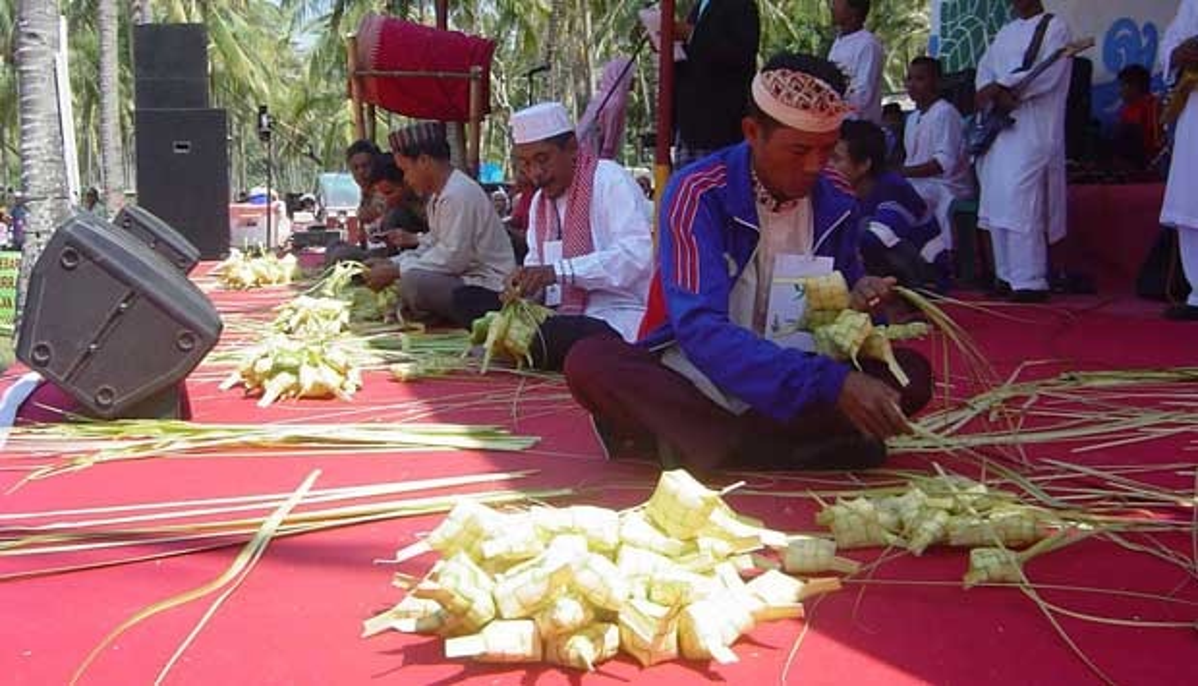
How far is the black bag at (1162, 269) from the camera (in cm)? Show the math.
Endpoints: (1162, 226), (1162, 302)
True size ≈ 37.2 cm
Size in pixels = 302 - 226 = 76 px
Focal length ≈ 1300 px
Depth = focal length · true size / size in pixels = 1300 · 37.2 / 76 = 636.3 cm
